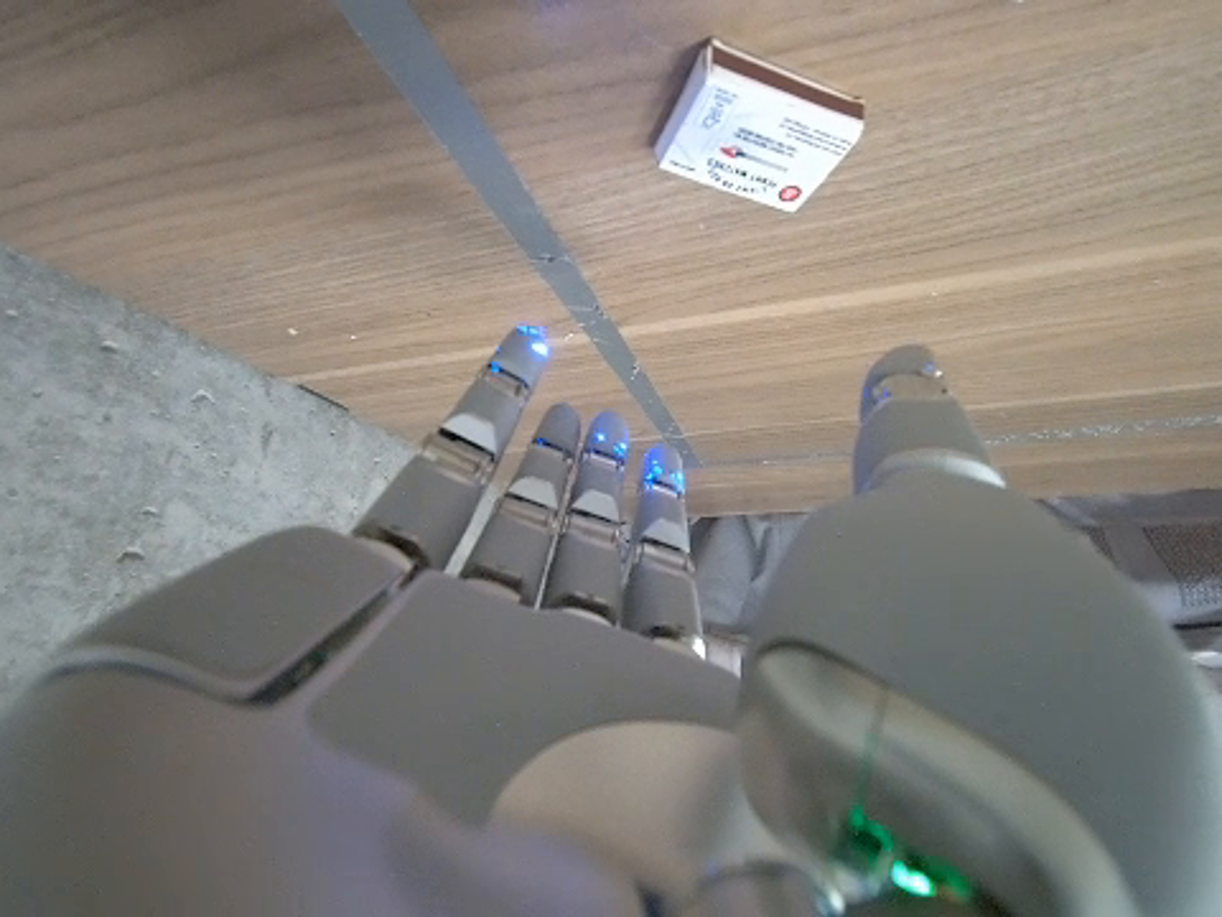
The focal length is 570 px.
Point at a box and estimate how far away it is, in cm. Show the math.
Location: (762, 128)
Edges: (677, 99), (835, 165)
Size in the image = √((835 - 677)² + (165 - 99)²) = 171 px
Physical size ≈ 5.7 cm
Depth = focal length × physical size / size in the image = 570 × 5.7 / 171 = 19.0 cm
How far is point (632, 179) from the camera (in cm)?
20.7
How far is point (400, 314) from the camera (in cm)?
29.2
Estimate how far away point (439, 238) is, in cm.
23.5
